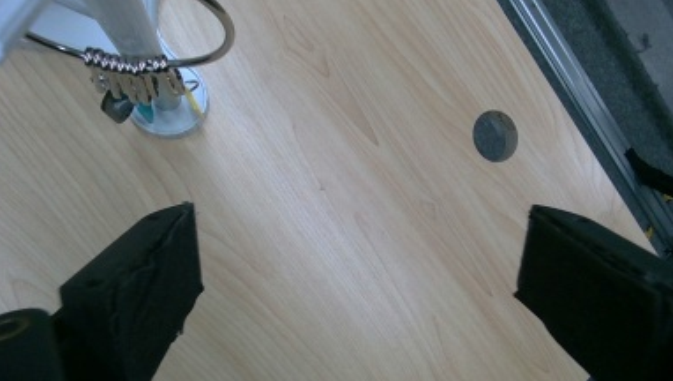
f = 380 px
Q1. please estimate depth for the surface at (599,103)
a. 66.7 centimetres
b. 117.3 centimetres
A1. b. 117.3 centimetres

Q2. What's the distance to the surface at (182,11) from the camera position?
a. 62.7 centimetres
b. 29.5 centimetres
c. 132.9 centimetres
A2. b. 29.5 centimetres

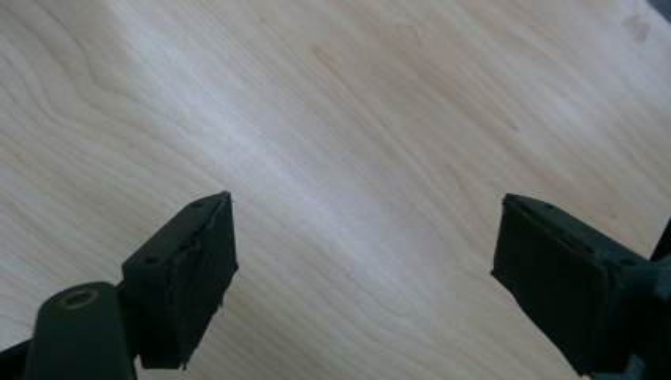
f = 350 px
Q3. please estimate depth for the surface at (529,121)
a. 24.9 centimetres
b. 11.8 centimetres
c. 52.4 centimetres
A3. a. 24.9 centimetres

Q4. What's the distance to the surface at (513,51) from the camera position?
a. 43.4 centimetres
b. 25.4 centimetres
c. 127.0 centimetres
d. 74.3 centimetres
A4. b. 25.4 centimetres

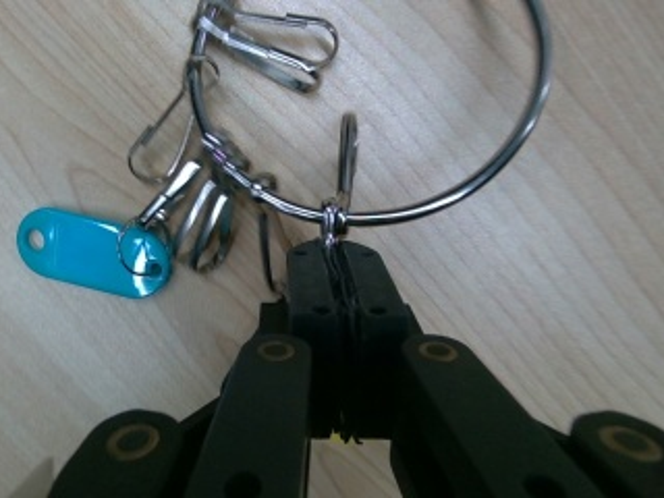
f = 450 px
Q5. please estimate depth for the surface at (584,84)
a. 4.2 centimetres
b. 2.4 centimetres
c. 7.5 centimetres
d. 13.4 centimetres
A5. d. 13.4 centimetres

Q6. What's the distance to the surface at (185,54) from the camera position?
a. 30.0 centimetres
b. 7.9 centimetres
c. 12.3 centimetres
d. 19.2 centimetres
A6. c. 12.3 centimetres

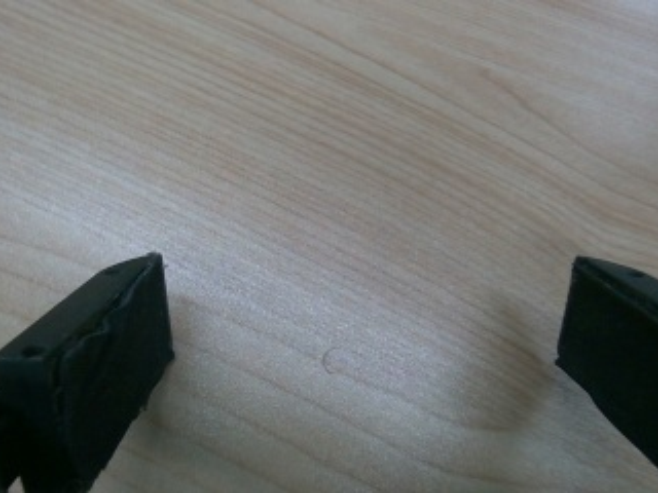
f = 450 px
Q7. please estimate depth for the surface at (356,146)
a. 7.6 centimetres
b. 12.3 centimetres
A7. b. 12.3 centimetres

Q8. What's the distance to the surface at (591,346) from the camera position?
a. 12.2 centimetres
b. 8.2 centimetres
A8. b. 8.2 centimetres

